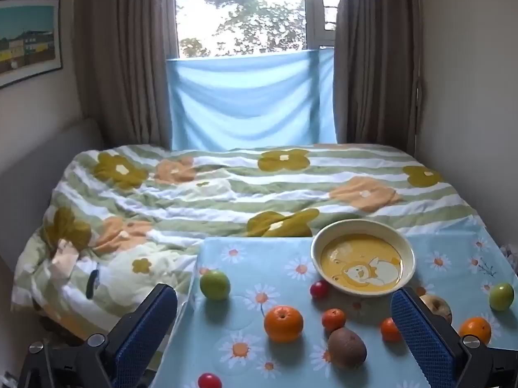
> Do you know how wide the green apple at (215, 284) is?
about 0.051m
> Which has more distance from the camera: the kiwi at (347, 351) or the flowered quilt at (137, 210)?
the flowered quilt
> which of the yellow bowl at (340, 228) and the green apple at (215, 284) does the camera see from farther away
the yellow bowl
> How far do you reckon the kiwi at (347, 351) is from the yellow bowl at (340, 228)?
about 0.279m
